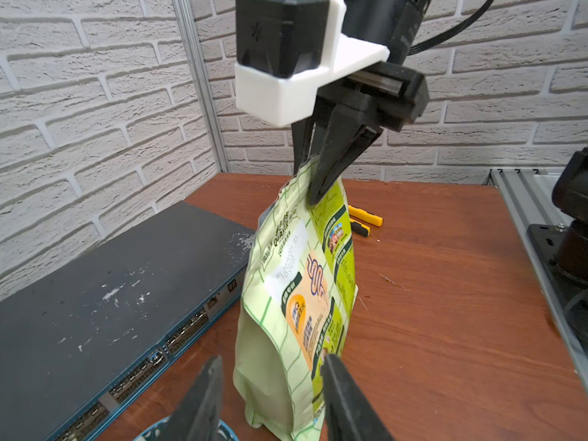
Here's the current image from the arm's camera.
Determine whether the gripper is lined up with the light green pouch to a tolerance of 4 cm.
No
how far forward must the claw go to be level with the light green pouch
Roughly 8.9 cm
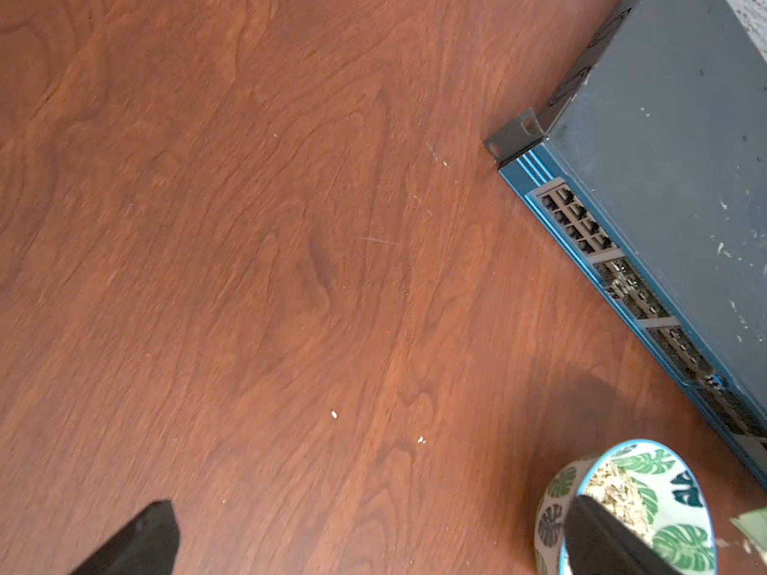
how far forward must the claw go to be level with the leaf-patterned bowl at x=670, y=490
Roughly 10.7 cm
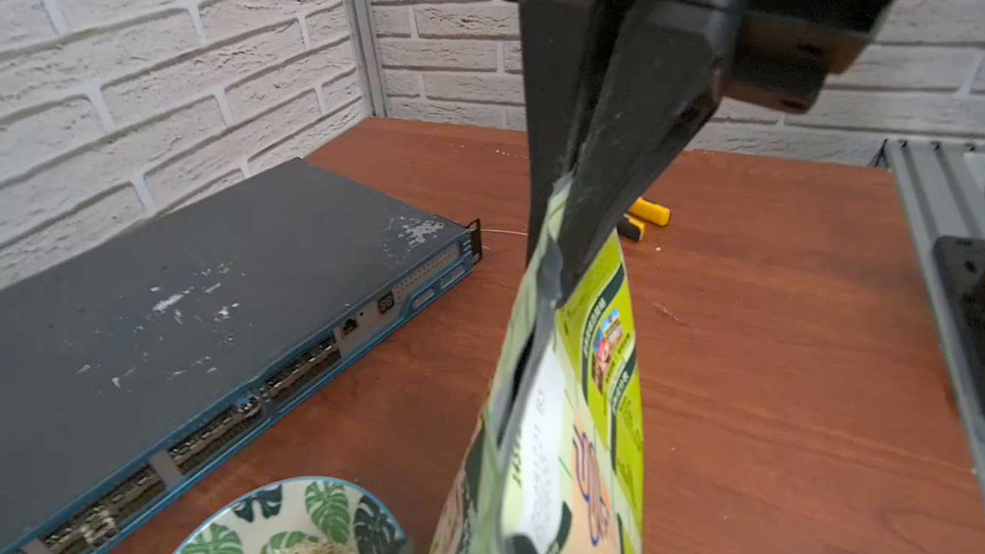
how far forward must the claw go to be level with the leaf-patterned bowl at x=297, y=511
Roughly 11.2 cm
